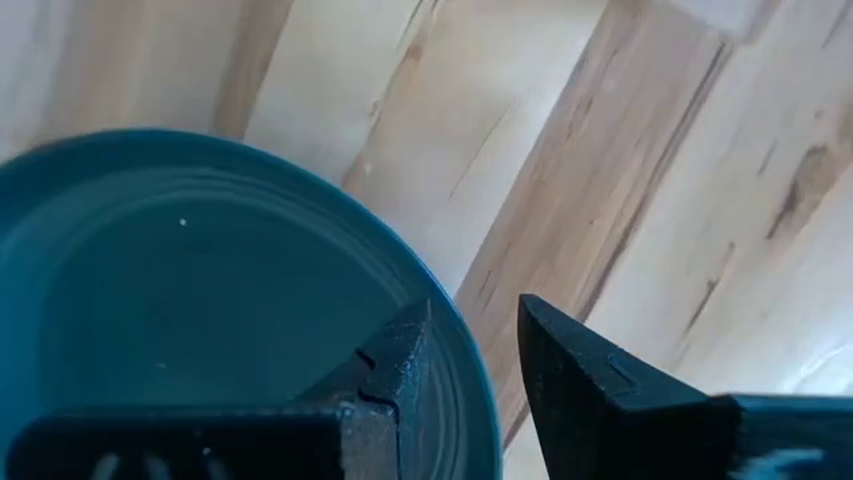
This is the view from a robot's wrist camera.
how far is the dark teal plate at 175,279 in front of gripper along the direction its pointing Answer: The dark teal plate at 175,279 is 0.05 metres ahead.
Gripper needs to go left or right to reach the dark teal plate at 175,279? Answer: The answer is left.
